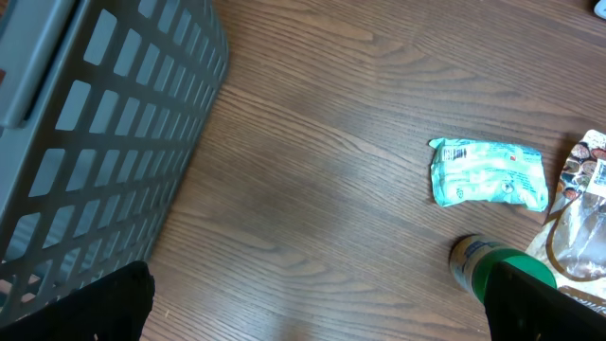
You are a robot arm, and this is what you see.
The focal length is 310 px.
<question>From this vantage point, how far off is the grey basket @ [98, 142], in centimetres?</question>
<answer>Somewhere near 17.9 cm.</answer>
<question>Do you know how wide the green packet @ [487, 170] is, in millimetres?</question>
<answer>Looks like 66 mm.</answer>
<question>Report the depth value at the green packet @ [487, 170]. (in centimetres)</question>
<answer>33.8 cm.</answer>
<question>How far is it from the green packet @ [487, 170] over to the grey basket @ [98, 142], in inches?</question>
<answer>Roughly 14.2 in.</answer>
